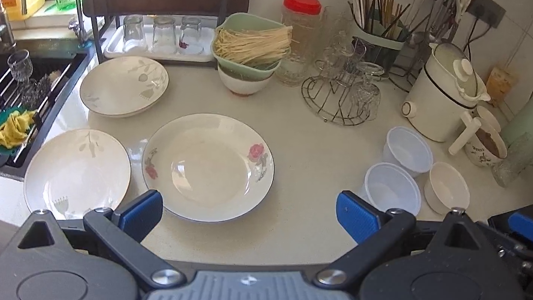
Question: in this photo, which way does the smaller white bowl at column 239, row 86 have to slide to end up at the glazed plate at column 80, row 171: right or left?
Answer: left

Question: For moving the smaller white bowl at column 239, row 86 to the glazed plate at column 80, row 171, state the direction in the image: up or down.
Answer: down

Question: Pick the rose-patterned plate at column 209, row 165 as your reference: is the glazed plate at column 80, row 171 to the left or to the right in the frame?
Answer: left

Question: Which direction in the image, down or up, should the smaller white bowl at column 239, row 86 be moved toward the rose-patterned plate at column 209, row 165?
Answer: down

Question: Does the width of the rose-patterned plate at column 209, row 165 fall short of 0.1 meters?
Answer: Nope

